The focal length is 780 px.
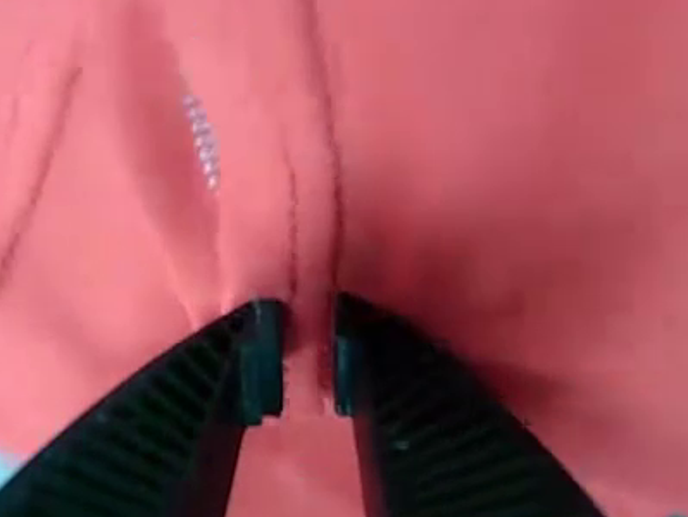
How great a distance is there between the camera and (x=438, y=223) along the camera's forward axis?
0.12 metres

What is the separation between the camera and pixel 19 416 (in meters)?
0.15

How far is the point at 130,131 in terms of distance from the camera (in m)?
0.11

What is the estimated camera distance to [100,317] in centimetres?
13.8

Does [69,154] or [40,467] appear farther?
[69,154]

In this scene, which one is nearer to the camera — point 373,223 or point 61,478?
point 61,478

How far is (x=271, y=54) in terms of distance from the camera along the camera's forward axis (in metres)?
0.10

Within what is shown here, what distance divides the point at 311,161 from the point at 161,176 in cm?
2.4

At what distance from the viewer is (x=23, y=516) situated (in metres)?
0.09

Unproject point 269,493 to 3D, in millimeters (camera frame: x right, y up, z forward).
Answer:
(-14, -44, 150)

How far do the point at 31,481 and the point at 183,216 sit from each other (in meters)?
0.05

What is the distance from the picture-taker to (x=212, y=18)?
10.3cm

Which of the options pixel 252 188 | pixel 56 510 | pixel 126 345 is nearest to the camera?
pixel 56 510

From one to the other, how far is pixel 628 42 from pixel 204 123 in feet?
0.19

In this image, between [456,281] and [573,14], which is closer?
[573,14]

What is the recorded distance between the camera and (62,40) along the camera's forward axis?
105mm

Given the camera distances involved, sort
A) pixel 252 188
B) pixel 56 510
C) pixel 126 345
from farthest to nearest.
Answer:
pixel 126 345 → pixel 252 188 → pixel 56 510

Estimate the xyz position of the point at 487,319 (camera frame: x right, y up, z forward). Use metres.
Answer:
(0.022, -0.009, 0.124)

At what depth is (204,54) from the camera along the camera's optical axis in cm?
10.6

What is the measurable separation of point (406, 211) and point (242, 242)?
0.03 metres

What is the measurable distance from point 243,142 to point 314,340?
36mm

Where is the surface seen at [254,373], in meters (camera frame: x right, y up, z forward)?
(-0.013, -0.016, 0.114)
